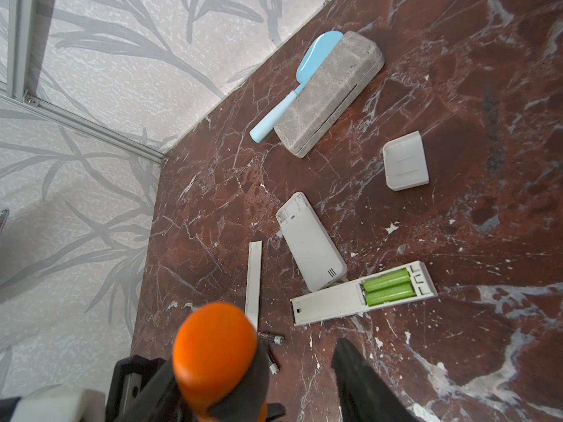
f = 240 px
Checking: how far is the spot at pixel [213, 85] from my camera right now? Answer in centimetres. 62.4 cm
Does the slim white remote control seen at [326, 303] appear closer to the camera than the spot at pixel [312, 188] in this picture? yes
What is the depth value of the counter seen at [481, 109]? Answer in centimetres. 24.4 cm
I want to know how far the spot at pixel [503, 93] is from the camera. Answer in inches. 9.3 in
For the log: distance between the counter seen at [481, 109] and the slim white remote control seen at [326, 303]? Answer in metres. 0.237 m
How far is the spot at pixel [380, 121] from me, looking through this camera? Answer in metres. 0.309 m
